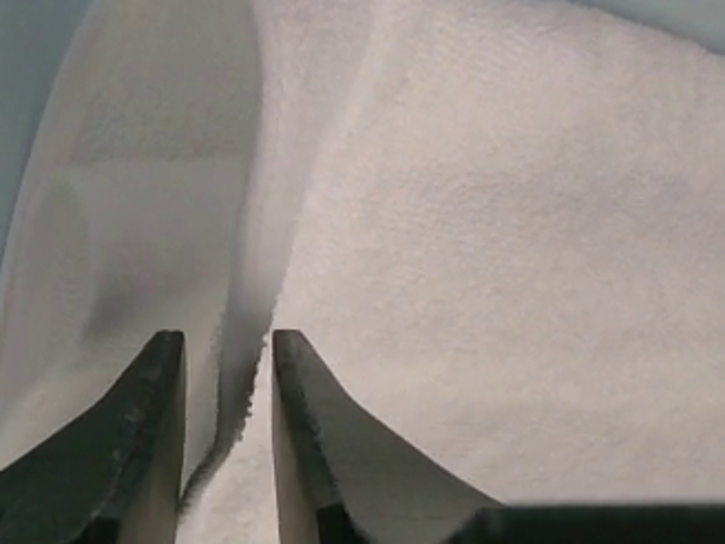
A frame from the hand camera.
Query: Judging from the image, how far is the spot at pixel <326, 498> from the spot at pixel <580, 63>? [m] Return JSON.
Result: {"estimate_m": 0.146}
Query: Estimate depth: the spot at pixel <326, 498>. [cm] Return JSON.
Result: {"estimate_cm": 7.9}
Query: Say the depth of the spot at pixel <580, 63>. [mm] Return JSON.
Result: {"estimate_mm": 199}
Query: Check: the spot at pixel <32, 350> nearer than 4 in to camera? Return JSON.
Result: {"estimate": false}
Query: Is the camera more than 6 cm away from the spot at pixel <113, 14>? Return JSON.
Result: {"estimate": true}
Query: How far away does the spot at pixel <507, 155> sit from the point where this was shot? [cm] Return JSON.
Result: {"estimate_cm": 20.1}
